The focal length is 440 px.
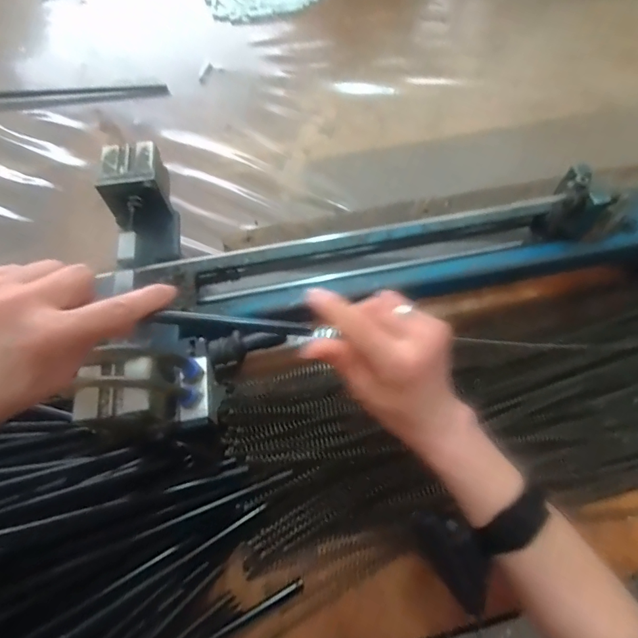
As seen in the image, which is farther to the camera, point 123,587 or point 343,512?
point 343,512

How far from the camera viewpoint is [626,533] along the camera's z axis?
16.25 inches

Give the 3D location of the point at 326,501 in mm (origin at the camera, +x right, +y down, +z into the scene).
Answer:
(10, 169, 435)

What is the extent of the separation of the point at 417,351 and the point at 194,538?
26.6 centimetres

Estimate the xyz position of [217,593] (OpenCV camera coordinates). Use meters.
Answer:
(-0.084, 0.231, 0.408)

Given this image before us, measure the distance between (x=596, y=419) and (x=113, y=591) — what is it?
458mm

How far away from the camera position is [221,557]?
41.5 cm

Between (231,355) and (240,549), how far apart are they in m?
0.17

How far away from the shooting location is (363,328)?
0.973 ft

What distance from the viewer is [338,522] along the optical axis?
0.43 metres

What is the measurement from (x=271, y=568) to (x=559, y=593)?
237 millimetres

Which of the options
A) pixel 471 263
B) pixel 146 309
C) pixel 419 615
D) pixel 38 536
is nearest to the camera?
pixel 146 309

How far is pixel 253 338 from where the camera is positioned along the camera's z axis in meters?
0.40

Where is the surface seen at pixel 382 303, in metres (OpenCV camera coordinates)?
(0.048, -0.013, 0.322)

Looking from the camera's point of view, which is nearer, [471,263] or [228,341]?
[228,341]

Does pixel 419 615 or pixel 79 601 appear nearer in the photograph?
pixel 79 601

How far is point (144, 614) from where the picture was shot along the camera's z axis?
0.39m

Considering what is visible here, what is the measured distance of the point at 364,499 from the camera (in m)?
0.43

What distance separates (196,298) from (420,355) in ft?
0.85

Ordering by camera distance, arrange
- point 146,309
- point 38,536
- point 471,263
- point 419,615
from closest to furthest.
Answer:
point 146,309
point 38,536
point 419,615
point 471,263

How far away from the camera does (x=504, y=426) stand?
426mm

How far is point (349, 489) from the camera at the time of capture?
43.5cm

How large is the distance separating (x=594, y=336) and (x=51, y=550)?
55.4 cm
